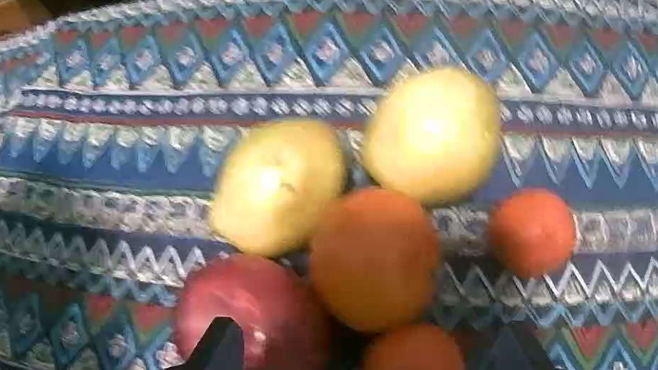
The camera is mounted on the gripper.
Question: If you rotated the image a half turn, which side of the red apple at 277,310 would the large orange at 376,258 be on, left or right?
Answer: Left.

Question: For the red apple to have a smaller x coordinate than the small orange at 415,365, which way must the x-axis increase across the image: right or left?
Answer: Right.

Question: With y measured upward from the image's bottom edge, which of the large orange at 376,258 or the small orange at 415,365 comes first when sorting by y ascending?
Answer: The small orange.

